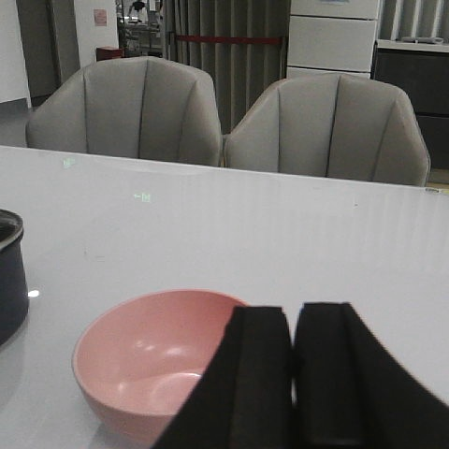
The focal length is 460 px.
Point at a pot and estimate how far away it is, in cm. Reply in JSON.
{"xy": [7, 299], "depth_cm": 38.4}
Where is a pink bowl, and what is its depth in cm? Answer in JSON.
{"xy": [139, 359], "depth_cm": 36.1}
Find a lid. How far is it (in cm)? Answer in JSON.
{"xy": [2, 224], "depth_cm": 39.6}
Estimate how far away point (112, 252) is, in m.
0.56
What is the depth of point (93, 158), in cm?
91.4
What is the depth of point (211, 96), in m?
1.16
